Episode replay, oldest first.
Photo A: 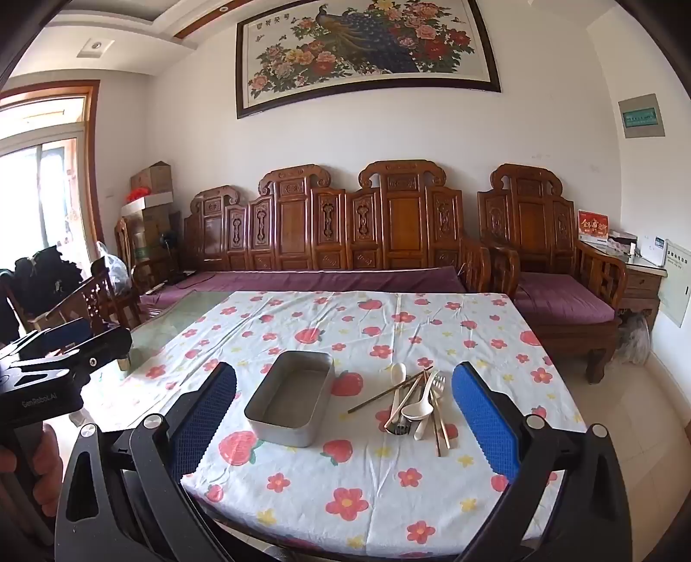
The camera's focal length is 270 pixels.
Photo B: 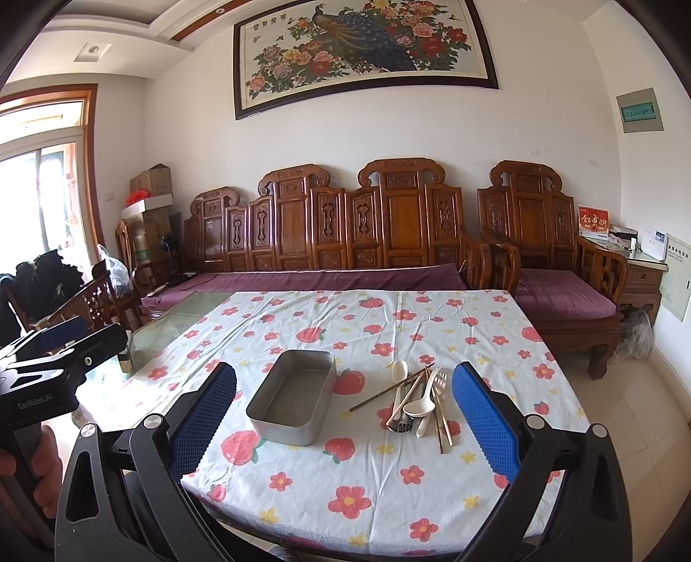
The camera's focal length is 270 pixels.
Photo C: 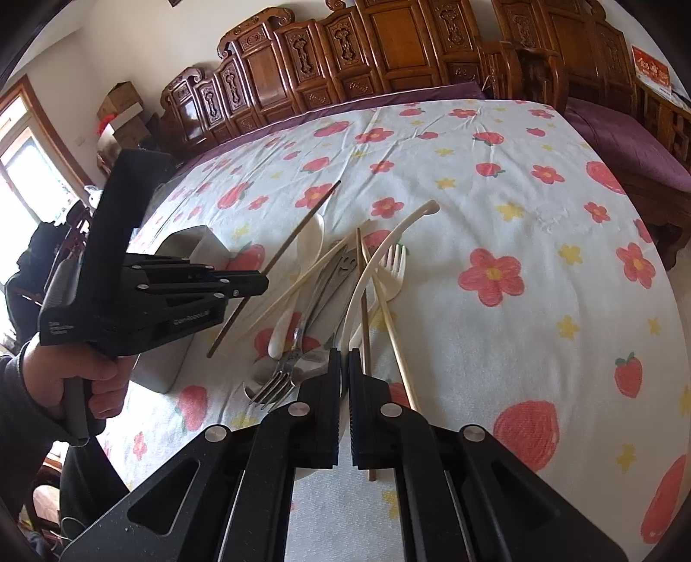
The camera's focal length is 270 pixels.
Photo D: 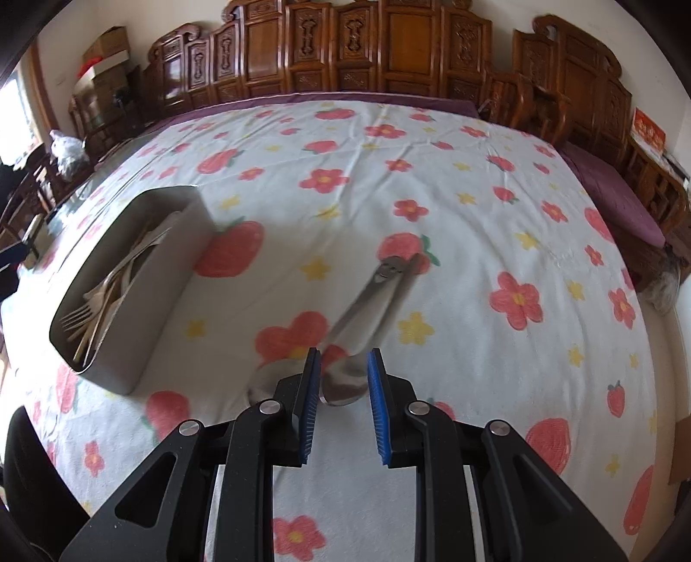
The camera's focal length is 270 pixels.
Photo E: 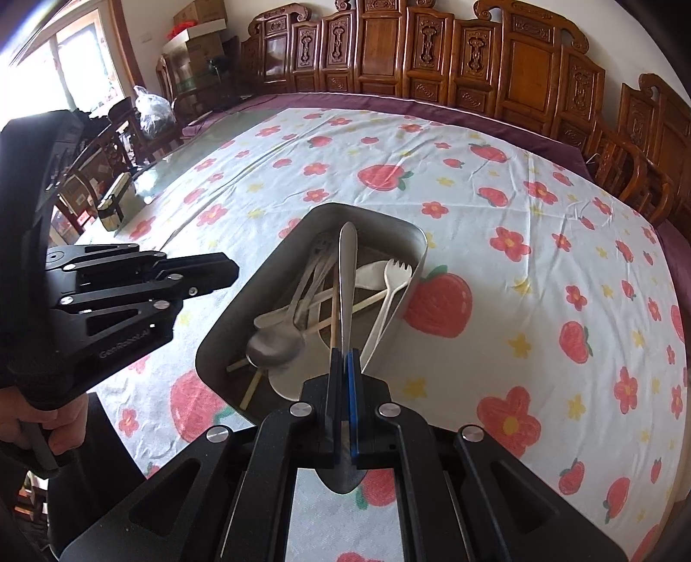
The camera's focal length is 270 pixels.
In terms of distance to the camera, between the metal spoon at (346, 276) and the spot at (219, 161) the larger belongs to the spot at (219, 161).
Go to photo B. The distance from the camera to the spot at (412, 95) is 125.8 cm.
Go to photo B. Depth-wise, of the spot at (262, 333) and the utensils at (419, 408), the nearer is the utensils at (419, 408).
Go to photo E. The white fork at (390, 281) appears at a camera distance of 23.4 cm.
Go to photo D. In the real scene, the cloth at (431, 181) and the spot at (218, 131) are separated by 48.1 cm, point to point.
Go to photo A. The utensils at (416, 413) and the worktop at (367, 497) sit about 18.0 cm from each other.
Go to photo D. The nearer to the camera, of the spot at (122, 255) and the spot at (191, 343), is the spot at (191, 343).
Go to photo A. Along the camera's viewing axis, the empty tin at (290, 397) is 50.2 cm out.
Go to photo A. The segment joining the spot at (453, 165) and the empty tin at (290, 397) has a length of 150.3 cm.
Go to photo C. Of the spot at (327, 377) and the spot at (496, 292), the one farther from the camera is the spot at (496, 292).
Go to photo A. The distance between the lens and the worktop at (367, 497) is 29.2 cm.
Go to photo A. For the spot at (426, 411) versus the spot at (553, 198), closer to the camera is the spot at (426, 411).
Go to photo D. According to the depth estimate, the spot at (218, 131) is 46.4 cm from the camera.
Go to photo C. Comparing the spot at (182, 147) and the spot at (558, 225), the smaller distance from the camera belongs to the spot at (558, 225).
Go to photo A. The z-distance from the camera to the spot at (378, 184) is 150.5 cm.
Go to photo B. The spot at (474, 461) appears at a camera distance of 30.9 cm.
